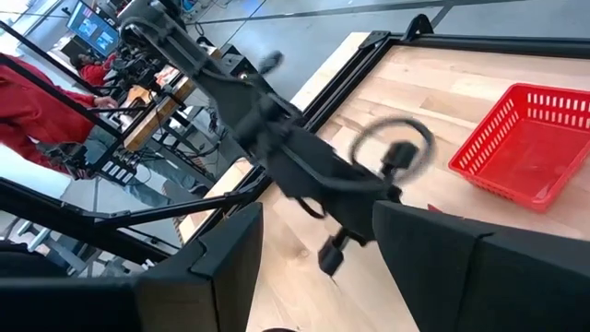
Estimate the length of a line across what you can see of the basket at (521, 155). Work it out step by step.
True size ≈ 12.4 cm
Opposite edges: (492, 109), (573, 173)
Apparent size = √((573 - 492)² + (173 - 109)²) = 103 px
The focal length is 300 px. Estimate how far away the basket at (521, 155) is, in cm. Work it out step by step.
Distance = focal length · true size / apparent size = 300 · 12.4 / 103 = 36.1 cm
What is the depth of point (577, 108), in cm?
35.9
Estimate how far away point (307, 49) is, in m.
3.02
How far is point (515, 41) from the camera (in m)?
0.50
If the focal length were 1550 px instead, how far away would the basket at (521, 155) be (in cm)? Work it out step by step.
Distance = focal length · true size / apparent size = 1550 · 12.4 / 103 = 186.6 cm
